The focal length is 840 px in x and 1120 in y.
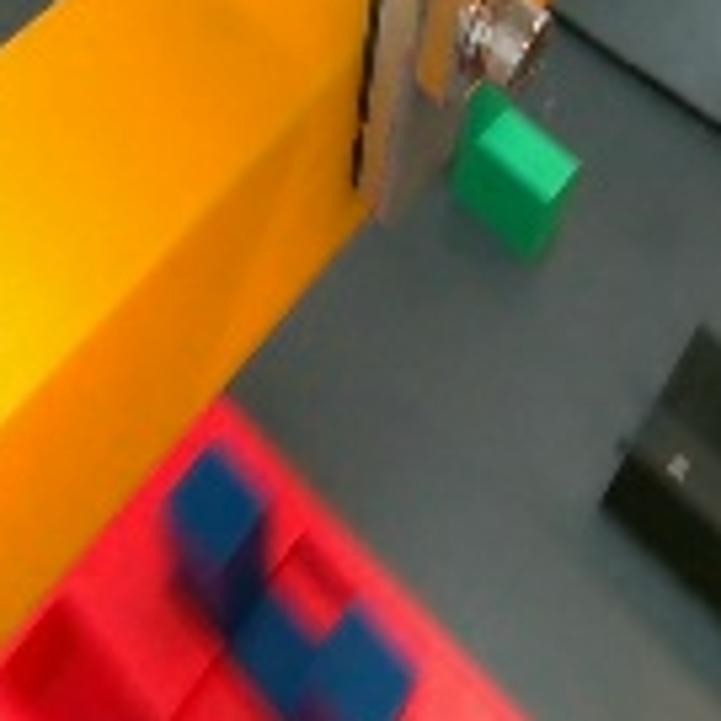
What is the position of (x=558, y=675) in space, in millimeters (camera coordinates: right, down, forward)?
(91, 109, 419)

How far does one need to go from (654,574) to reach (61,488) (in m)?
0.38

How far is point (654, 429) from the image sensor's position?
0.47m

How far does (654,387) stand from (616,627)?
111 mm

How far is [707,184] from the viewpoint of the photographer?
55.9 centimetres

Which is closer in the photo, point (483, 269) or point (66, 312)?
point (66, 312)

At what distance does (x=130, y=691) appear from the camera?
1.111 feet

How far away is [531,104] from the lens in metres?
0.57

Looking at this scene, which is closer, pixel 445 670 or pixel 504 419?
pixel 445 670

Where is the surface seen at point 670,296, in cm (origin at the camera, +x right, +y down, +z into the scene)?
(18.1, -3.0, 51.8)

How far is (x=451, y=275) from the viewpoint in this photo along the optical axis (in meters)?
0.51

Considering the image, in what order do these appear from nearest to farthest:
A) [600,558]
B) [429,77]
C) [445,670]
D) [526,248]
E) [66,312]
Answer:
[66,312] → [429,77] → [445,670] → [600,558] → [526,248]

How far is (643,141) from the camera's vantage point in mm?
568

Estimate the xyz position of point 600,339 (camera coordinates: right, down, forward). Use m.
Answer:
(0.136, -0.010, 0.500)

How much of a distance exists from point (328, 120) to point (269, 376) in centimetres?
33.4

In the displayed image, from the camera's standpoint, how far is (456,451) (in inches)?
18.15

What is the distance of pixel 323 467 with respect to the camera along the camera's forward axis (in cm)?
44.8

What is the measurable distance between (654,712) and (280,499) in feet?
0.62

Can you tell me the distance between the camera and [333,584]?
1.226ft

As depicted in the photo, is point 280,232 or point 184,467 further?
point 184,467

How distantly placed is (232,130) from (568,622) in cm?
34.9

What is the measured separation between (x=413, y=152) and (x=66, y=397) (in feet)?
0.22

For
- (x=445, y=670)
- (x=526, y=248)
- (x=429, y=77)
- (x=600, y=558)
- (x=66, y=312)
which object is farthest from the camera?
(x=526, y=248)
